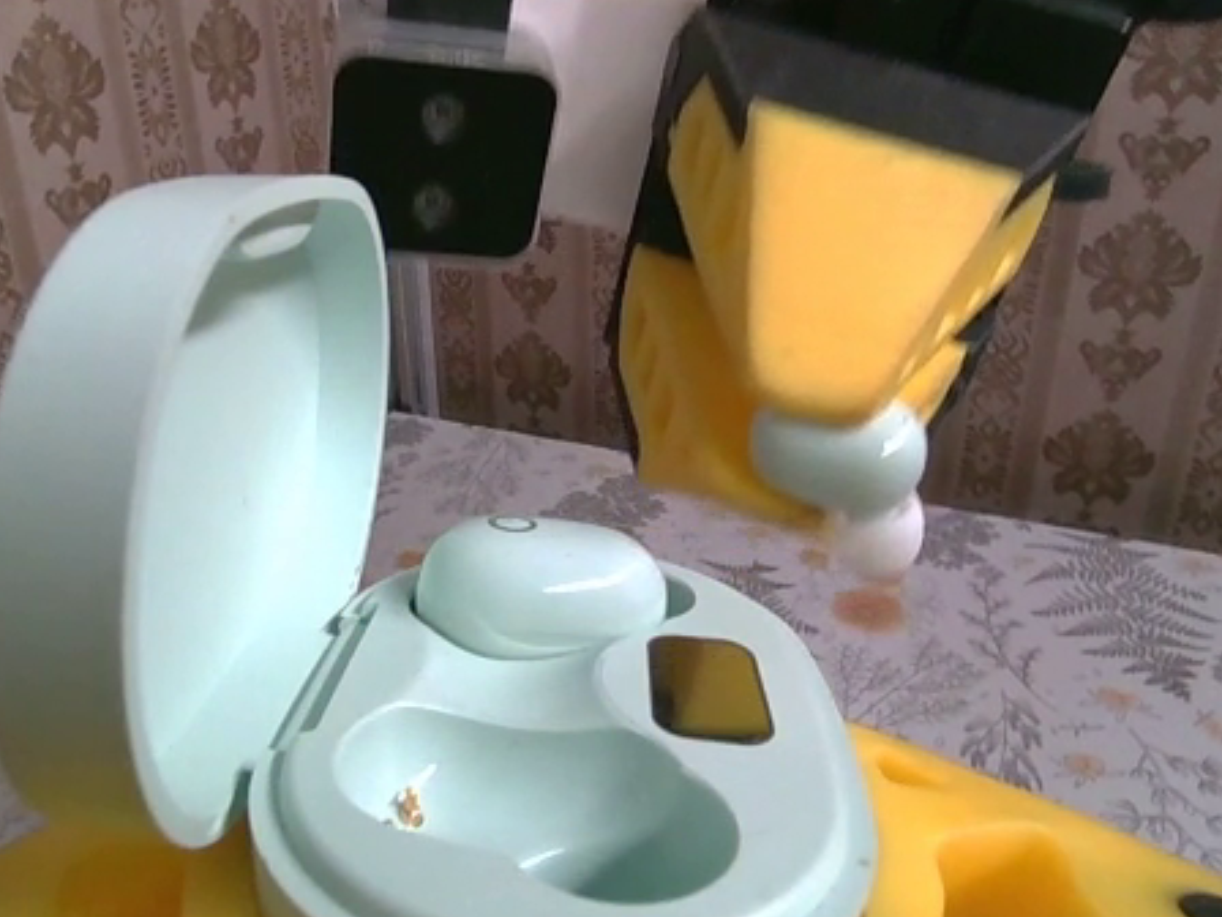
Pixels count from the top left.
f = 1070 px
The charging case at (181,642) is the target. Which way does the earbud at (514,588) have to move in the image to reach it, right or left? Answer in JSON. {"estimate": "left"}
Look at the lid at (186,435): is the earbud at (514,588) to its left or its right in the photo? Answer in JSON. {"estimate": "right"}
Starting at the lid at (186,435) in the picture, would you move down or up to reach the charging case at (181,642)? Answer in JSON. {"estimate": "down"}
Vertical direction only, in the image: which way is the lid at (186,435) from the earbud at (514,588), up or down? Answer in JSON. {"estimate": "up"}
